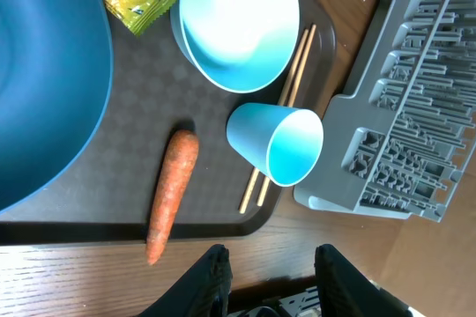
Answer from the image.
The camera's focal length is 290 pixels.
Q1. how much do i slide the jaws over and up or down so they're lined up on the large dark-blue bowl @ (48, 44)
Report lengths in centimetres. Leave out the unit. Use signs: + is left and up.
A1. [14.1, 5.8]

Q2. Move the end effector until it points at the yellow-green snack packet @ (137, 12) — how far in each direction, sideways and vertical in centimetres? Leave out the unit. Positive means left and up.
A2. [8.9, 7.7]

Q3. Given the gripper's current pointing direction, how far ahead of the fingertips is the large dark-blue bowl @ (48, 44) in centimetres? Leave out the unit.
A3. 12.5

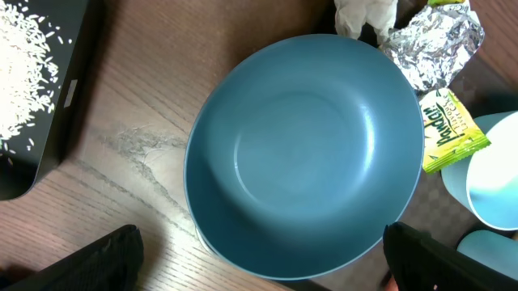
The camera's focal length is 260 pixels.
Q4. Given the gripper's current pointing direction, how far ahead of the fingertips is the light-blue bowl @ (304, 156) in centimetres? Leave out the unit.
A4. 15.6

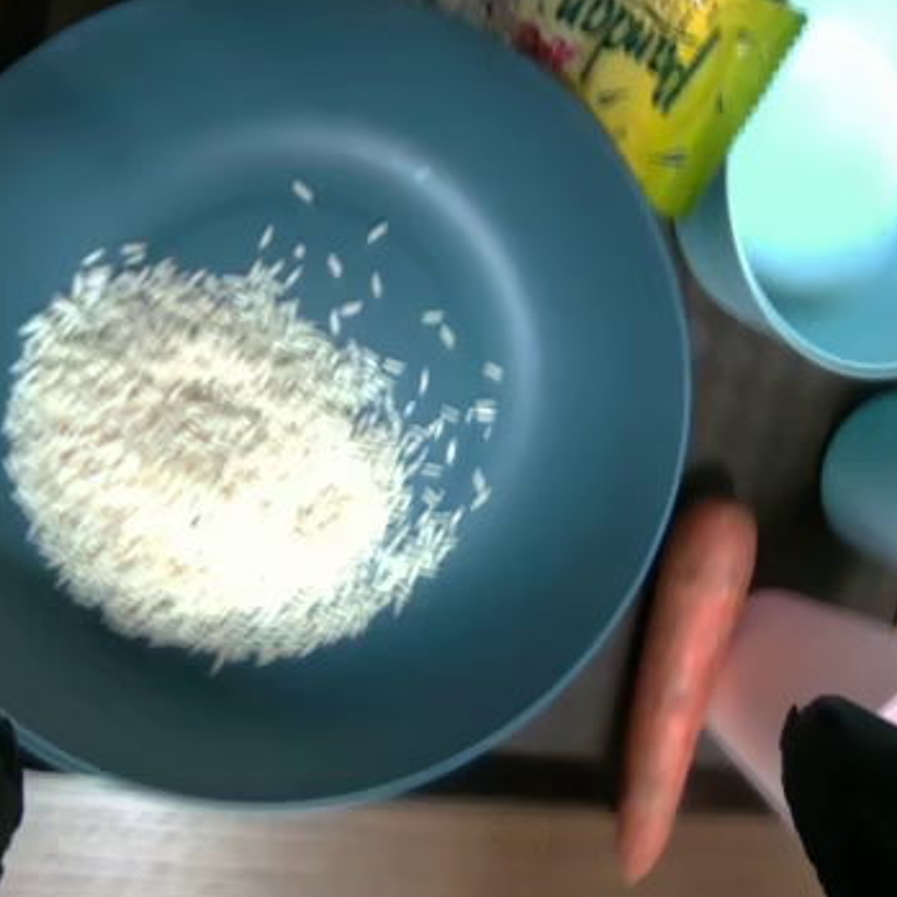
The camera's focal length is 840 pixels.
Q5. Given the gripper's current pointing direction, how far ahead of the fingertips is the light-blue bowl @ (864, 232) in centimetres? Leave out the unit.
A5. 21.7

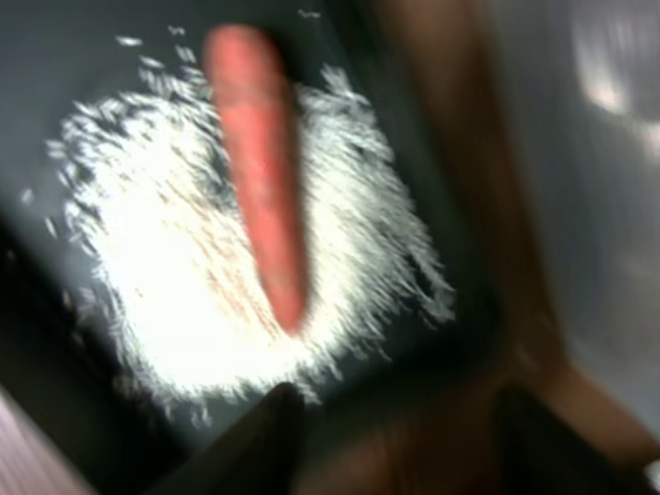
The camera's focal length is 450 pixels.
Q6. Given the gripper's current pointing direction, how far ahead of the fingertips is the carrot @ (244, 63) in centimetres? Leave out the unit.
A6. 11.1

